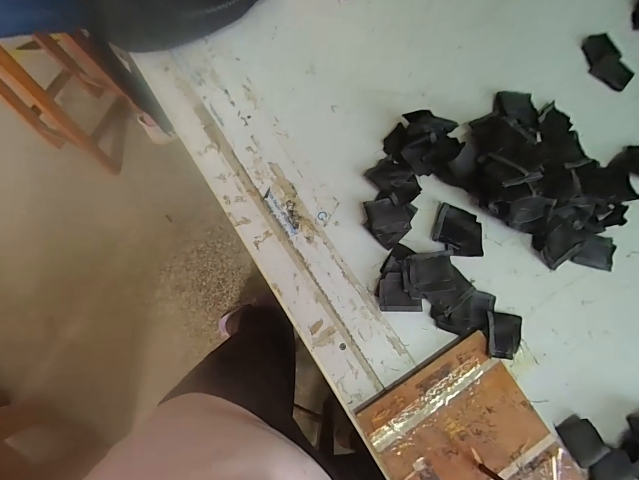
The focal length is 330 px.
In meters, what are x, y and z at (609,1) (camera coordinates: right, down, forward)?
(0.433, -0.356, 0.514)

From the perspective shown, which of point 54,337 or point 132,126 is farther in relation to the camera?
point 132,126

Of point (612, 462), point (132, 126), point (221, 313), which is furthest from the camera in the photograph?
point (132, 126)

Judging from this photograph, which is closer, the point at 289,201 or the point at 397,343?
the point at 397,343

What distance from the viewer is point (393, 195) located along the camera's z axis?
1.405 ft

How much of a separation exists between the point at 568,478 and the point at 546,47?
0.571m

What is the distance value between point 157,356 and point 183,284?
251mm

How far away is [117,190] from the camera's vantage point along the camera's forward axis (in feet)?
4.062

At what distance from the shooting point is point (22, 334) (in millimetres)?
1120

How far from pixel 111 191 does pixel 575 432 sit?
144.1 cm

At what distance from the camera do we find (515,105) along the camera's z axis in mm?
477

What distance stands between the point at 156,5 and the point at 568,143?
596mm

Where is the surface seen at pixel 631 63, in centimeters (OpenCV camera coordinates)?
(46.9, -26.4, 51.1)

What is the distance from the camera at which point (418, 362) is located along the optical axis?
387mm

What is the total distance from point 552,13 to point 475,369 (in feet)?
1.712

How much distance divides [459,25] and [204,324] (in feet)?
3.460

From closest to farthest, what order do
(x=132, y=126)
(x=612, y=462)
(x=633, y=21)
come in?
1. (x=612, y=462)
2. (x=633, y=21)
3. (x=132, y=126)

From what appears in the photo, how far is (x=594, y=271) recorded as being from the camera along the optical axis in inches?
16.60

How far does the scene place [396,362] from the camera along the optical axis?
38.7cm

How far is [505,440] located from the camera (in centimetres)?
35.6

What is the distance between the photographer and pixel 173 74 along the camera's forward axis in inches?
18.73

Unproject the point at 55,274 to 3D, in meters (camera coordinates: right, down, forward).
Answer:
(-0.961, 0.127, 1.180)
